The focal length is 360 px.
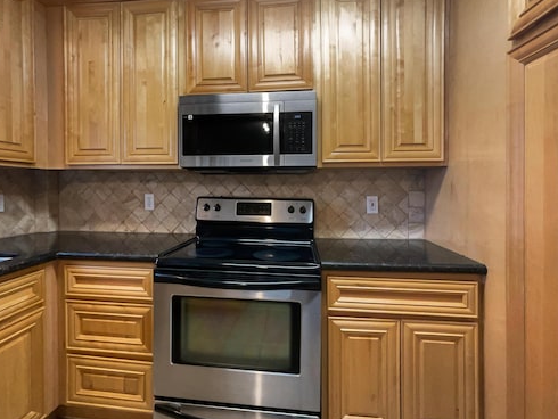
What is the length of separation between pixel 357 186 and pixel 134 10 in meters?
1.67

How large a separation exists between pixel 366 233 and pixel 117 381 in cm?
162

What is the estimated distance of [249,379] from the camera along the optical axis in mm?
1617

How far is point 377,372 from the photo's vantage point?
164 cm

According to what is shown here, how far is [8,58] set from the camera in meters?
1.83

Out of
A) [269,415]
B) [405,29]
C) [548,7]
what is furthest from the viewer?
[405,29]

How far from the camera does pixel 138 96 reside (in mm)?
2073

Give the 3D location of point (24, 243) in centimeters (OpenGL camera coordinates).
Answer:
(-145, -19, -198)

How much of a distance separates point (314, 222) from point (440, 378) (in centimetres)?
106

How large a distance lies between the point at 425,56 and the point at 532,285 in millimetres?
1312

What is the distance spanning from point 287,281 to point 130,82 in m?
1.47

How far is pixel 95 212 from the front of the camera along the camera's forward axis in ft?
8.07

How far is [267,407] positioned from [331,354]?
1.21 feet

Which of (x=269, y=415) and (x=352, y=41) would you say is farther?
(x=352, y=41)

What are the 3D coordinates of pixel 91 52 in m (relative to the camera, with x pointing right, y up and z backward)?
(-1.11, 0.93, -2.09)

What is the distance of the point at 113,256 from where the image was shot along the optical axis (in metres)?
1.76

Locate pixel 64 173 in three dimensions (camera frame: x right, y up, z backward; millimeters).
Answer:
(-1516, 253, -2478)

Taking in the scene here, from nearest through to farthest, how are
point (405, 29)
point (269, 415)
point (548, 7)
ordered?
1. point (548, 7)
2. point (269, 415)
3. point (405, 29)

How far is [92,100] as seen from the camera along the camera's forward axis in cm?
210

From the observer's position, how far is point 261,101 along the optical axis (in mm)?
1928

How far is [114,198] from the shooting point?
2.44m

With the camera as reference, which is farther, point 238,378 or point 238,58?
point 238,58

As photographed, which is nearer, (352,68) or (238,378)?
(238,378)
